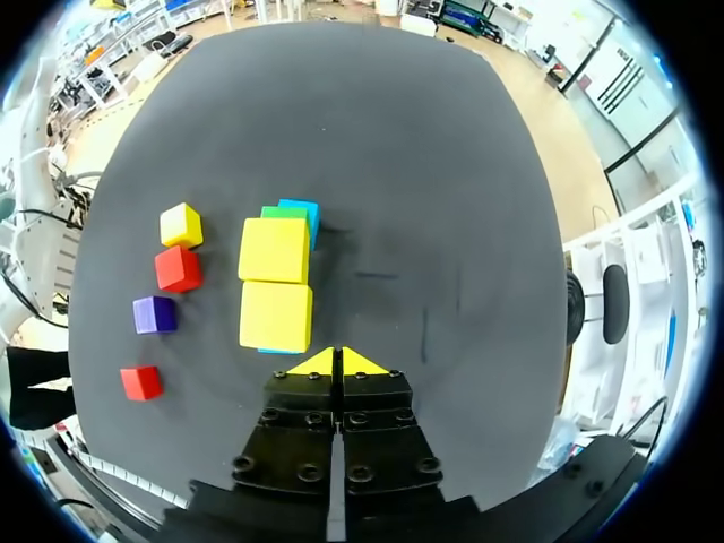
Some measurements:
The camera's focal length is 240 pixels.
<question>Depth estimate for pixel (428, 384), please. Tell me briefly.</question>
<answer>Seen from the camera, pixel (428, 384) lies at a depth of 17.8 cm.</answer>
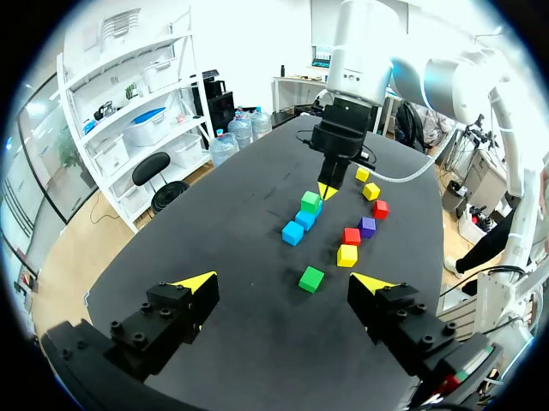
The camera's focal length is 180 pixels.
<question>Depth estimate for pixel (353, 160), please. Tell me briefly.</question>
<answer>Seen from the camera, pixel (353, 160) lies at a depth of 27.5 cm.</answer>
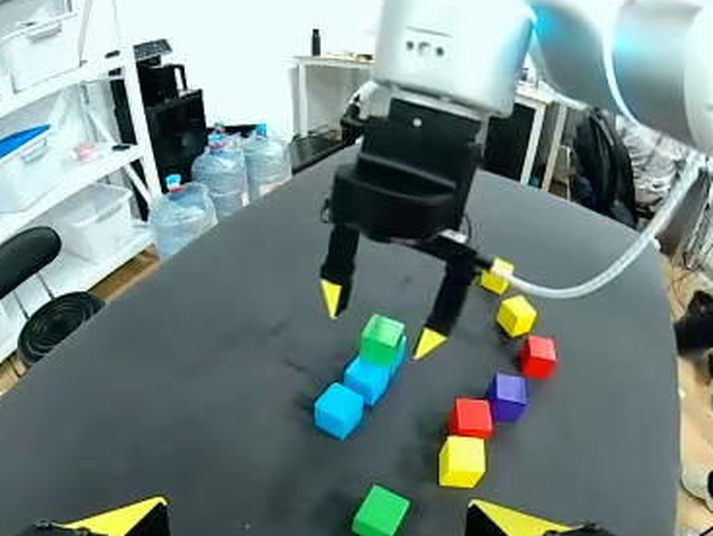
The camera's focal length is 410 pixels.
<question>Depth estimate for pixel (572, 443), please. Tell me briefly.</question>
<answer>Seen from the camera, pixel (572, 443) lies at a depth of 32.5 cm.</answer>
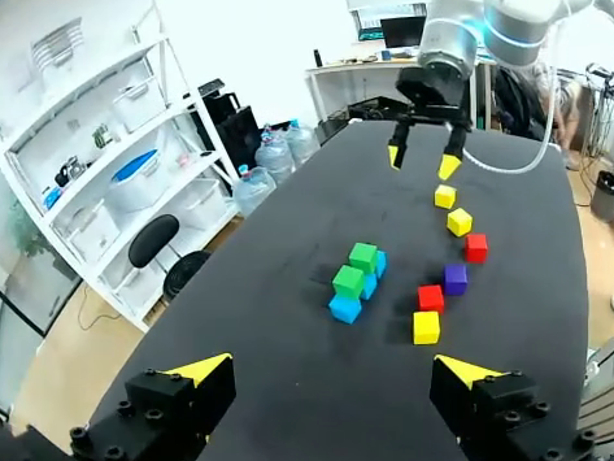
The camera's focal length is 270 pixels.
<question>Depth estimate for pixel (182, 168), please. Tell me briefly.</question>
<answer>Seen from the camera, pixel (182, 168) lies at a depth of 166.1 cm.</answer>
